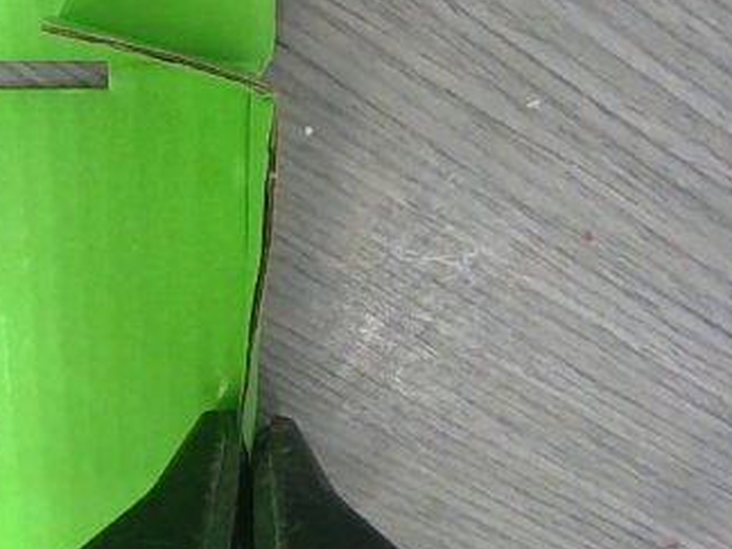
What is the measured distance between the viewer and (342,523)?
0.322ft

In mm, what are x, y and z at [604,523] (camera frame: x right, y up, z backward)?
(39, -42, -167)

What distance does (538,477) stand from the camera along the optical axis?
0.531 feet

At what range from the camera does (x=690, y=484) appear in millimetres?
168

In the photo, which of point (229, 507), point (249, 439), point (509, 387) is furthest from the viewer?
point (509, 387)

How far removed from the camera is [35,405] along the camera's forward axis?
14.0 cm

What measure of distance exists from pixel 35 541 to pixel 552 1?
0.111m

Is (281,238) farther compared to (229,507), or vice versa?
(281,238)

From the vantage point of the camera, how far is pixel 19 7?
4.93 inches

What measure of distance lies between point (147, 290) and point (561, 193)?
0.063 meters

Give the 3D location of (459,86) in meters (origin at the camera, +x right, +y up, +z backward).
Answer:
(0.013, 0.026, -0.142)

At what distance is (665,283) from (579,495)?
0.123ft

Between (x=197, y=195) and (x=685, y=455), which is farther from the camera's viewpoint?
(x=685, y=455)

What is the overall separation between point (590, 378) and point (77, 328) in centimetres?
8.0

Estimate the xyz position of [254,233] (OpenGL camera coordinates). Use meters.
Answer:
(-0.016, 0.006, -0.139)

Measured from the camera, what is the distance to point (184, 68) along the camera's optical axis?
0.132 meters

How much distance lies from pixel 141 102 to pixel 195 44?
0.42 inches

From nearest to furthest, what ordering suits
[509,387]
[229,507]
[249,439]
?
[229,507], [249,439], [509,387]

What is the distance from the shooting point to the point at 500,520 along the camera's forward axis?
163 millimetres

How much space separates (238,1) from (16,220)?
0.043 meters

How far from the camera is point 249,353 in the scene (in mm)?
141

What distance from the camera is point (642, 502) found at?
16.7 centimetres

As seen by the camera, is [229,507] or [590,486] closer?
[229,507]
